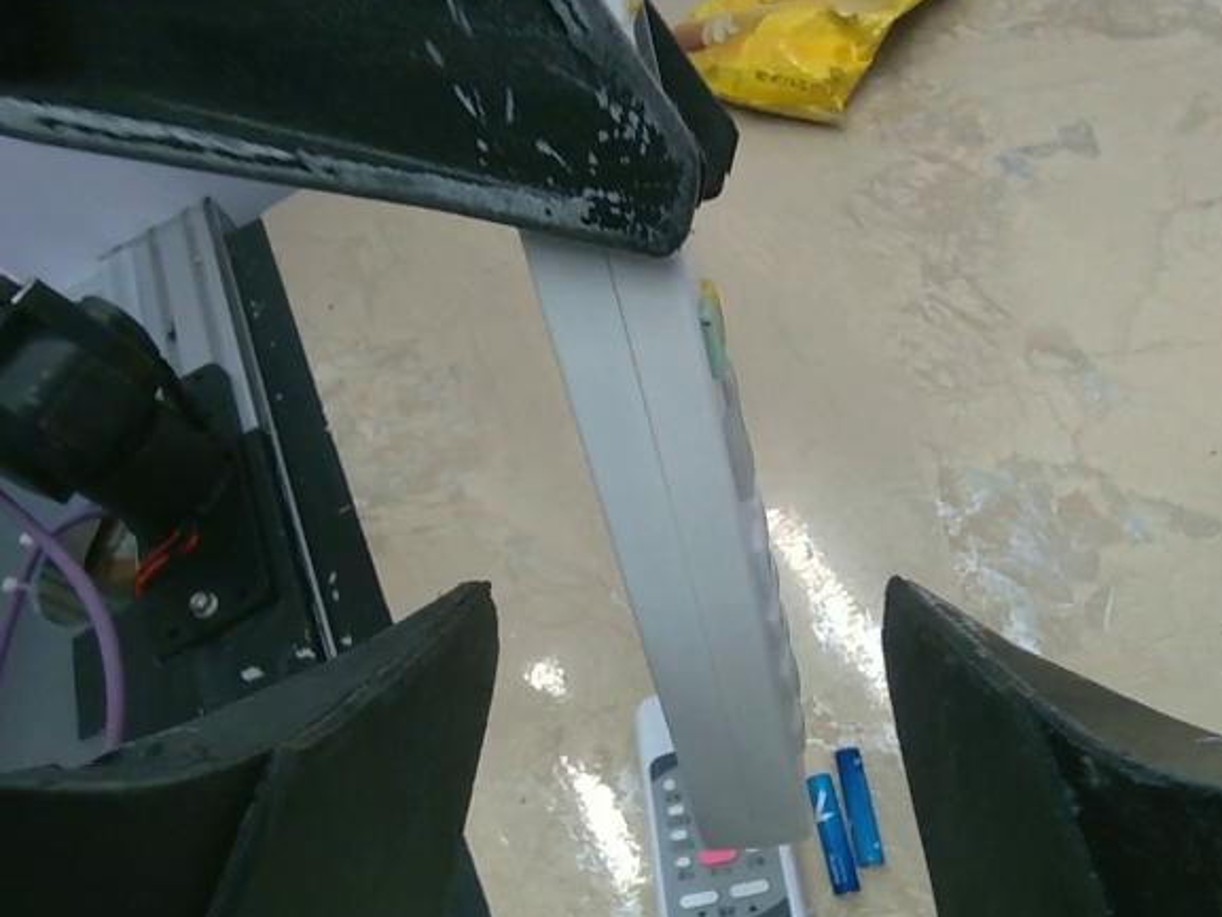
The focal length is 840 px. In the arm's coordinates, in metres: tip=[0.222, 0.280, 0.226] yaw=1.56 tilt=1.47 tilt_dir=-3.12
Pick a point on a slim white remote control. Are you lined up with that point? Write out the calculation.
Slim white remote control: at (731, 903)
Spot straight below the gripper: (686, 598)
Error right in the image ≈ -0.032 m, after correcting for the viewing angle (in raw pixels, the point is right of the landing spot)
Error up in the image ≈ -0.022 m
Image right, in the arm's axes = (cos(yaw), sin(yaw)) = (cos(1.56), sin(1.56)) = (0.011, 1.000)
Image up, in the arm's axes = (-sin(yaw), cos(yaw)) = (-1.000, 0.011)
Move = error right · image right + error up · image up = -0.032 · (0.011, 1.000) + (-0.022) · (-1.000, 0.011) = (0.022, -0.032) m
New position = tip + move = (0.222, 0.280) + (0.022, -0.032) = (0.244, 0.248) m
Length of the move = √(0.022² + (-0.032)²) = 0.039 m
Lined up (within 0.02 m)? 0.039 ≥ 0.02, so no
